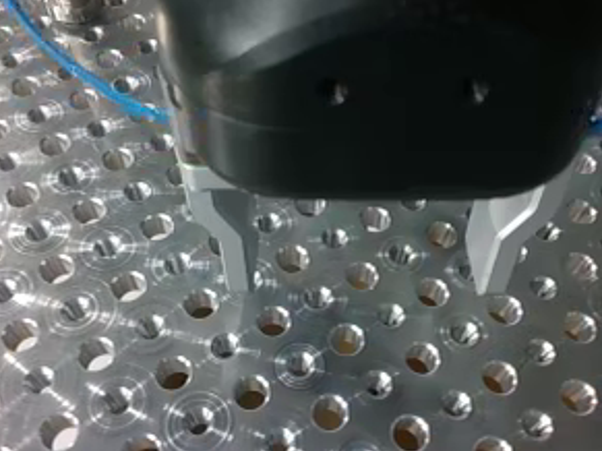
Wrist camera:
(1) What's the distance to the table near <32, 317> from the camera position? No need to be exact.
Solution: 164 mm.
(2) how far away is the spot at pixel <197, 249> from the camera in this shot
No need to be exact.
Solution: 178 mm.
